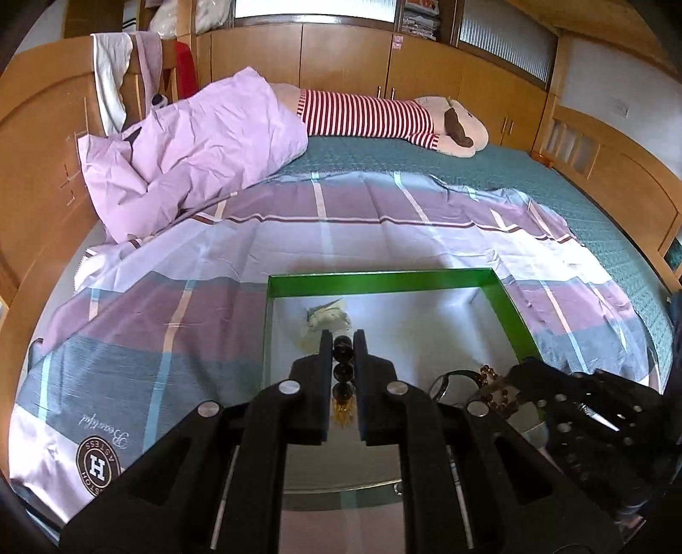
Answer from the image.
| the spot at 141,263 observed depth | 12 in |
| the spot at 282,231 distance from lens | 17 in |
| the spot at 370,382 depth estimate | 3 in |
| the spot at 297,279 depth value | 11 in |
| the spot at 349,263 vs the spot at 466,394 farther | The spot at 349,263 |
